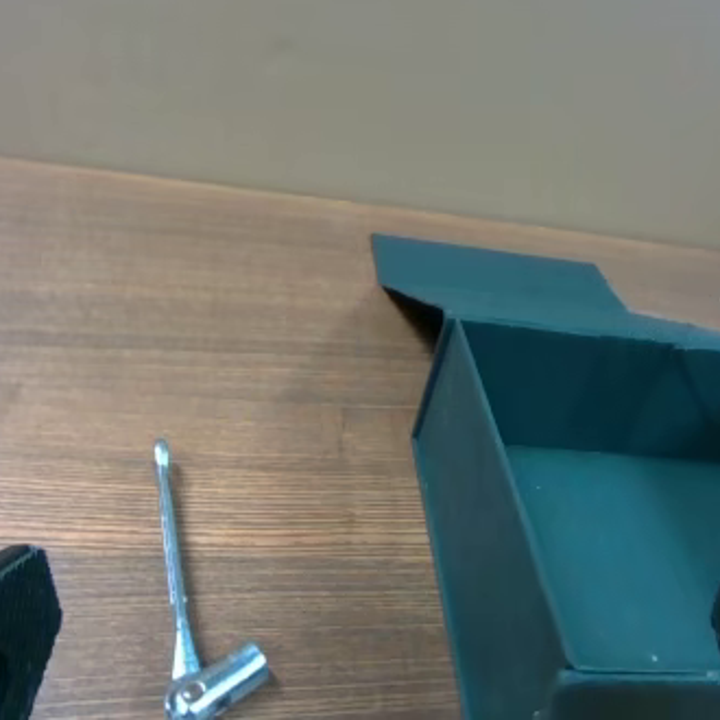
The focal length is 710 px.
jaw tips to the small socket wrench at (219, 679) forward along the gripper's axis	0.091 metres
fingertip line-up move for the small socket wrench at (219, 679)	left 0.058 metres, then down 0.140 metres
